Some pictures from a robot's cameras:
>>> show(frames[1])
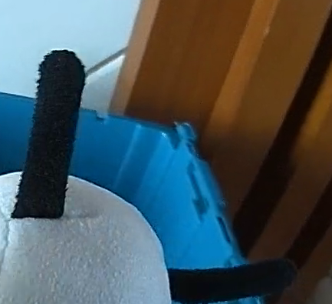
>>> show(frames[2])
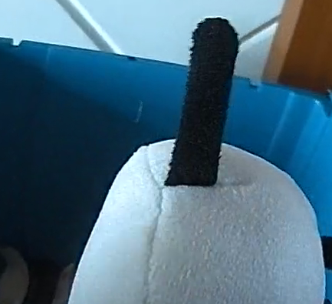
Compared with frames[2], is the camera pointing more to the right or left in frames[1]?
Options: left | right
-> right
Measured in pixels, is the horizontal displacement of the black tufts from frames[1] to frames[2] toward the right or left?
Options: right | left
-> right
